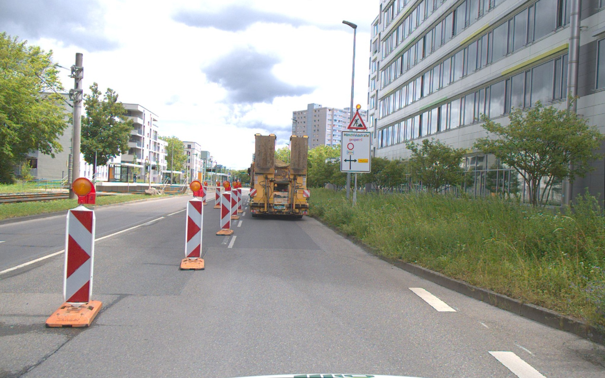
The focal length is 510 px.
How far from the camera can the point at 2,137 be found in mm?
55466

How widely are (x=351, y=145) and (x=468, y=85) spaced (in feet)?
57.7

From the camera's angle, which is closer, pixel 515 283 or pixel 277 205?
pixel 515 283

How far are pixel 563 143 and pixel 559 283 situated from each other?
378 inches

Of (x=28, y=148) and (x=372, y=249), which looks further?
(x=28, y=148)

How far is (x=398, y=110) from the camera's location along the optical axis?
169 ft

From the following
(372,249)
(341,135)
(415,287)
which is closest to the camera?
(415,287)

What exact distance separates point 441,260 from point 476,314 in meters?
2.69

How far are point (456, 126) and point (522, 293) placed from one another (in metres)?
30.8

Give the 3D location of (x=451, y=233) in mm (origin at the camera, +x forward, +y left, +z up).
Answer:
(9727, -2758, -875)

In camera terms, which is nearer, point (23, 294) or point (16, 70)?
point (23, 294)

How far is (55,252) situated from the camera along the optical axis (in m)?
10.4

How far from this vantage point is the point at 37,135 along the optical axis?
202ft

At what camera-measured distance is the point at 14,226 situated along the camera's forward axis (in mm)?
15273

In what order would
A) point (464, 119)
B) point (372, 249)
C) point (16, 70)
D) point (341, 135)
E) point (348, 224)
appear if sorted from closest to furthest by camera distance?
point (372, 249) < point (348, 224) < point (341, 135) < point (464, 119) < point (16, 70)

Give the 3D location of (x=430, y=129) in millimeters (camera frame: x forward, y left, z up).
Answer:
(41882, -10173, 4402)

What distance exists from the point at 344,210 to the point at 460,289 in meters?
8.89

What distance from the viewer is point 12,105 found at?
55.8 metres

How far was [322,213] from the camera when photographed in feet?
72.9

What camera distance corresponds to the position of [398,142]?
168 feet

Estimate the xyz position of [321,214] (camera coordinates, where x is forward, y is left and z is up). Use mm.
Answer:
(22266, -612, -1190)

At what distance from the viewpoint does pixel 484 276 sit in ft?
24.6

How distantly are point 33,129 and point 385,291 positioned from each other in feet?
210
